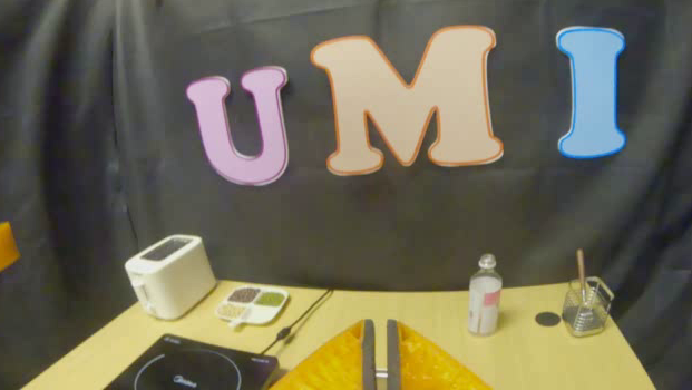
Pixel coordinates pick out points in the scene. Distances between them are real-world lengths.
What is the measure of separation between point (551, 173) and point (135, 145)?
107.1 cm

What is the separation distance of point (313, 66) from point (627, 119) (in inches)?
27.91

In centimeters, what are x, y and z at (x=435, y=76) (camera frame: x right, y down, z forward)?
(17.4, -26.6, 65.1)

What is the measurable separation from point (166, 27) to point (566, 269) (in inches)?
48.77

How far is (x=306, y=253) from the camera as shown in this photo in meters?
0.843

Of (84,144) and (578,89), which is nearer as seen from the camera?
(578,89)

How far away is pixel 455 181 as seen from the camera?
2.334 ft

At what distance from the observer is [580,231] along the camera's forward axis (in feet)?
2.241

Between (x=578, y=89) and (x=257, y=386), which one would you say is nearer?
(x=257, y=386)

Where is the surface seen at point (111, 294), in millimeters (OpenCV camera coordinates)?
(-721, 351, 879)

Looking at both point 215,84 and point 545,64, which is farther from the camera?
point 215,84

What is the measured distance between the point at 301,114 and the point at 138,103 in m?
0.508

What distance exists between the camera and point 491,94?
0.639 meters

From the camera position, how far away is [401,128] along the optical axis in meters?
0.699

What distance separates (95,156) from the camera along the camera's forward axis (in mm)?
864

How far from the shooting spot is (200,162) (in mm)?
843

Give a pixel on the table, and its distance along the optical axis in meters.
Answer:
[557,389], 0.430 meters

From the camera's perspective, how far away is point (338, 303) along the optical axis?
0.769 m
